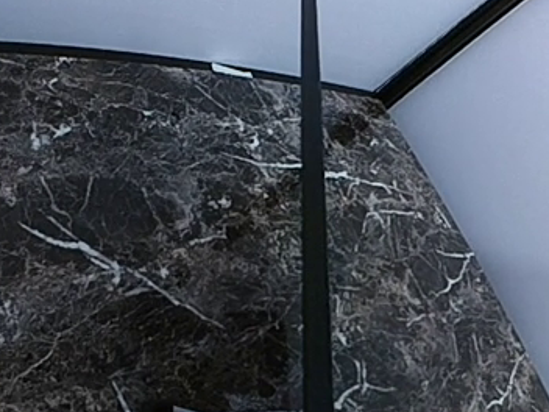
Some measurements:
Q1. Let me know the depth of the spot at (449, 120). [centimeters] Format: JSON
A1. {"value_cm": 87.5}

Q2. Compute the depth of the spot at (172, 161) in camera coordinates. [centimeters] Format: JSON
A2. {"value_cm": 46.8}

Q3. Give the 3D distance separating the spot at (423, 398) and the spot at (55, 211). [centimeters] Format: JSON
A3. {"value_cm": 39.0}

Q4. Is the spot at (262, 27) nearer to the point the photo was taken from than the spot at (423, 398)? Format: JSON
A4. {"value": false}

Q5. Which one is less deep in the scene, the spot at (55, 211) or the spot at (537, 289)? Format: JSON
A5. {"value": "spot at (55, 211)"}

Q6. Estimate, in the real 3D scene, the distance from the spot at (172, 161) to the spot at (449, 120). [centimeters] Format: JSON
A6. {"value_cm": 57.3}

